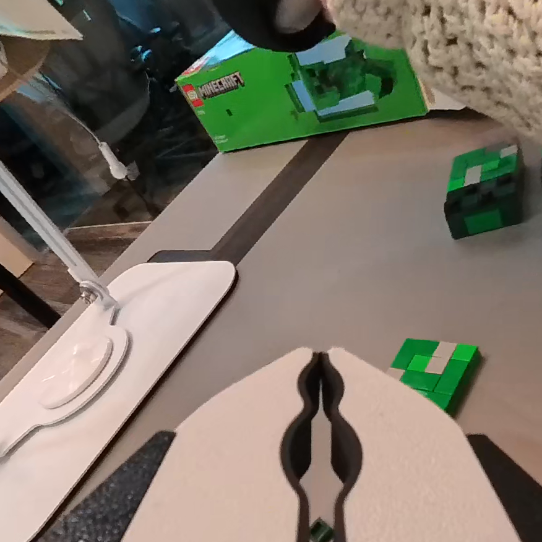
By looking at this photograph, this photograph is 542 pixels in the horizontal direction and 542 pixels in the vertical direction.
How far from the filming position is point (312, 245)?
0.322 m

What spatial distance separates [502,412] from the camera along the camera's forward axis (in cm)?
16.0

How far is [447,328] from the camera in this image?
0.674 ft

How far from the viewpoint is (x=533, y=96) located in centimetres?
15.8

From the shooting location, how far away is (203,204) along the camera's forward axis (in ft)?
1.615

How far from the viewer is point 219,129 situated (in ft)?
1.782

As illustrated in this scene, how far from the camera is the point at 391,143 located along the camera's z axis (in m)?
0.369
